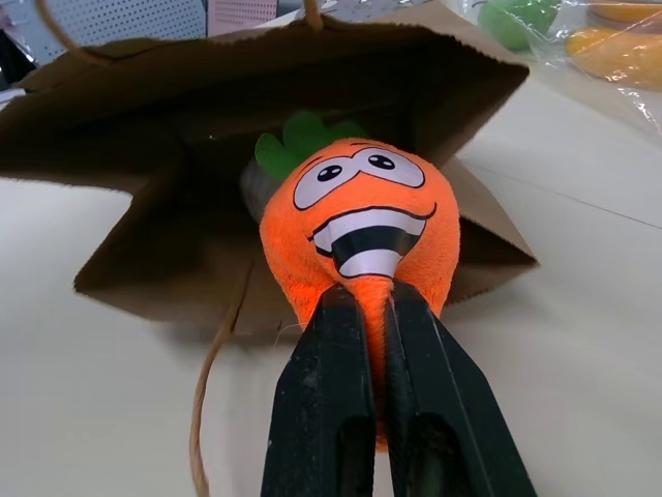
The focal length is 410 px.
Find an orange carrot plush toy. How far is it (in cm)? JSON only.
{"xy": [362, 214], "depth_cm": 10.2}
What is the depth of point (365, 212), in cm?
10.2
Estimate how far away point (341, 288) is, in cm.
9.0
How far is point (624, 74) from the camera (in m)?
0.336
